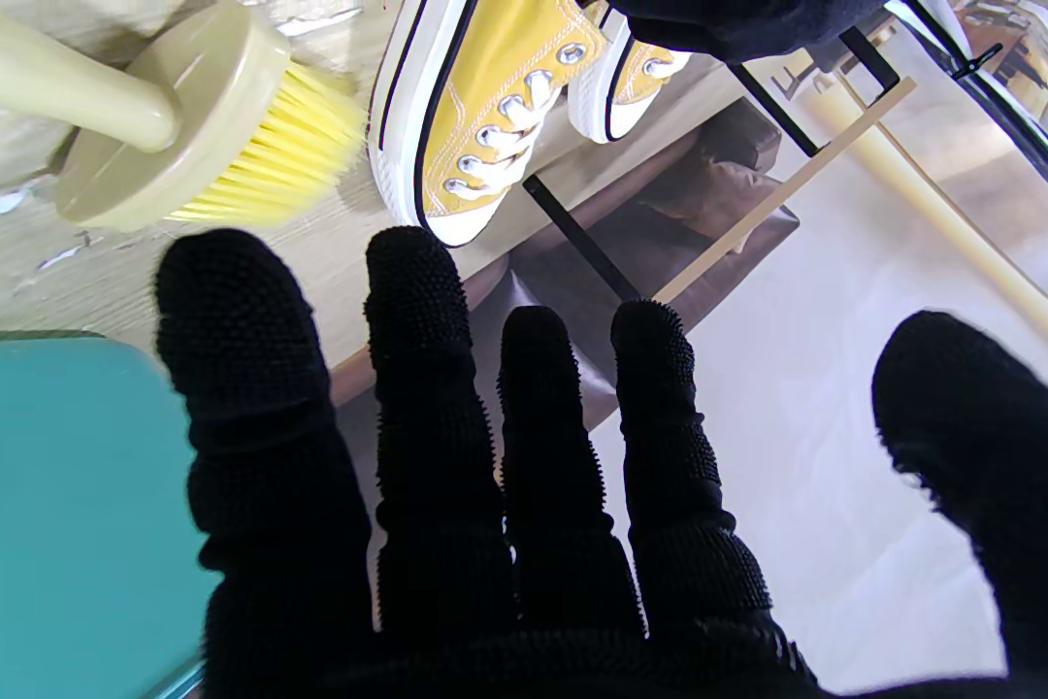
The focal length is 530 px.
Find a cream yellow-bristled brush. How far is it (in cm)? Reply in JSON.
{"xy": [218, 139], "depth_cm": 16.3}
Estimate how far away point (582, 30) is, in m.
0.198
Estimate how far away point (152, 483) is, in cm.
20.6
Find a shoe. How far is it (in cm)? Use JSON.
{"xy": [486, 56], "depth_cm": 20.0}
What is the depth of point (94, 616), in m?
0.151
